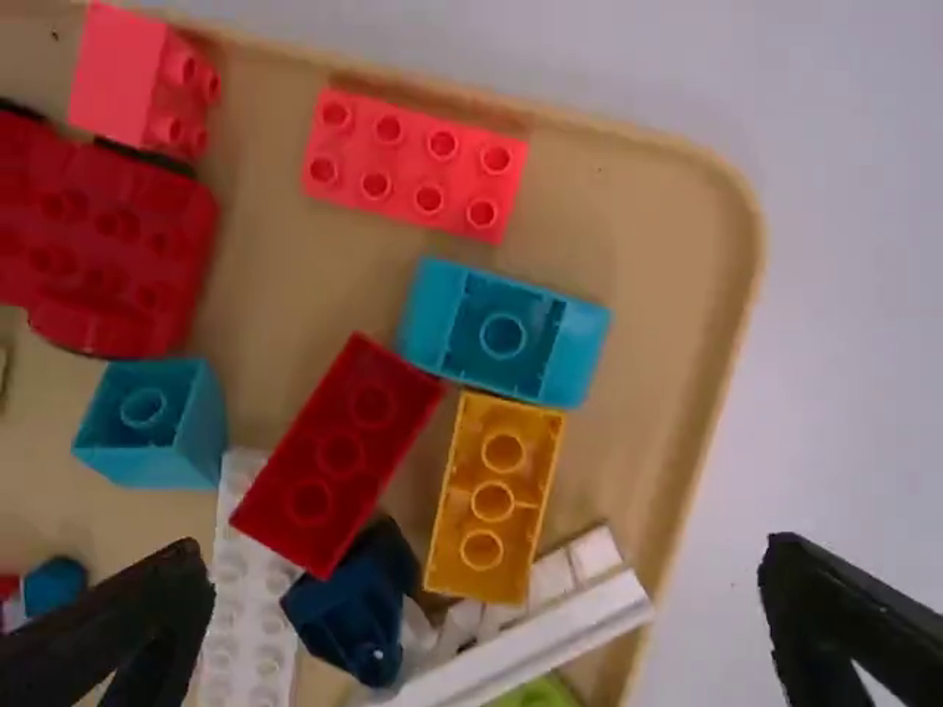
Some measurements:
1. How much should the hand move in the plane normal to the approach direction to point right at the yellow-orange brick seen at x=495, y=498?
Right 0.3 centimeters and down 4.5 centimeters.
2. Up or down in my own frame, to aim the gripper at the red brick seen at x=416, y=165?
Up.
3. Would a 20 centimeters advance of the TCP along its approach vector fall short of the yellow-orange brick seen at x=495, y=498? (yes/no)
No
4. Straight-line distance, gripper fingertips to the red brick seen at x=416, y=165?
Approximately 12.4 centimeters.
